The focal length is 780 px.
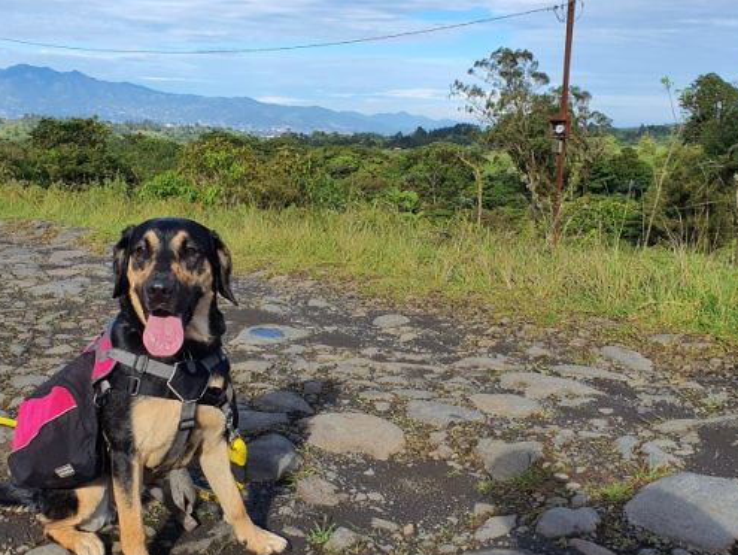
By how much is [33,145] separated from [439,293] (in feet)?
70.6

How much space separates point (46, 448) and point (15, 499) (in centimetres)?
40

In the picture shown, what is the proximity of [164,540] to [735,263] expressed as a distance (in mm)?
6338

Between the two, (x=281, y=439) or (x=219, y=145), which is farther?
(x=219, y=145)

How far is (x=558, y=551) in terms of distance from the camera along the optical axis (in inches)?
117

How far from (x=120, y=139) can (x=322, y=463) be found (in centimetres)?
4425

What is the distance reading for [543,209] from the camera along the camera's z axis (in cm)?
1755

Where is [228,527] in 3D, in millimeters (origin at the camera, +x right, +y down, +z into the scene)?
(-575, 1026, 3155)

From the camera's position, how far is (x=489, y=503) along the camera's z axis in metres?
3.37

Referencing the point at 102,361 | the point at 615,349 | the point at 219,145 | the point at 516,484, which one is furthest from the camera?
the point at 219,145

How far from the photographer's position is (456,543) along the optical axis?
3.03 m

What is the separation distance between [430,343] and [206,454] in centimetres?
314

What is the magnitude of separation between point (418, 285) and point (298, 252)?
217cm

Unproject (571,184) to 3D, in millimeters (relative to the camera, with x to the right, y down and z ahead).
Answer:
(4036, -1847, 15469)

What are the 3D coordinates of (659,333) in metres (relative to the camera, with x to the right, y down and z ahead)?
(2.28, 0.44, 6.04)

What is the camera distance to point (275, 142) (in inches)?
929

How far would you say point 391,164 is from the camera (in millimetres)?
39590

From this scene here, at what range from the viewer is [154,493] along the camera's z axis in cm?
350

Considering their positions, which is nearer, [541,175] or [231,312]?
[231,312]

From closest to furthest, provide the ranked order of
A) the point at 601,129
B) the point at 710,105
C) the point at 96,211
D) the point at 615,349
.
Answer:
the point at 615,349, the point at 96,211, the point at 710,105, the point at 601,129

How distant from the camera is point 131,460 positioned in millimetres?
2789

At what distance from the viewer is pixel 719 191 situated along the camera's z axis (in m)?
20.3
